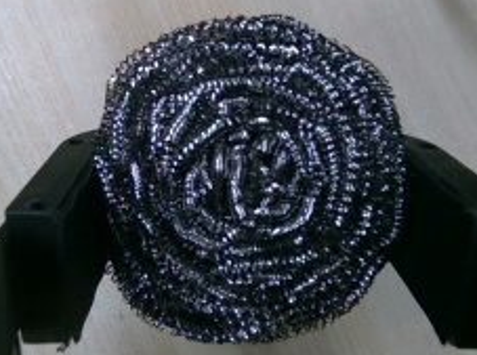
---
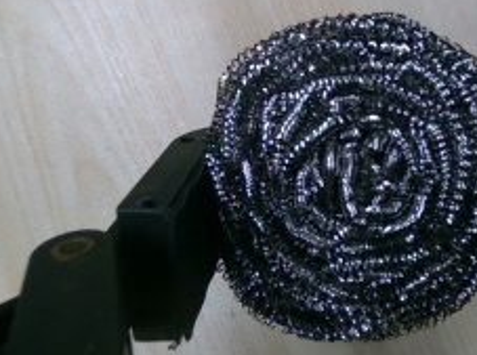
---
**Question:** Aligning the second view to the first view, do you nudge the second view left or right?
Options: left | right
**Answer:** left

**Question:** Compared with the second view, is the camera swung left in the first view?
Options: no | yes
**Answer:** no

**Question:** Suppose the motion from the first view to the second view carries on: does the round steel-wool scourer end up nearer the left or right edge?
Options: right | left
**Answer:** right

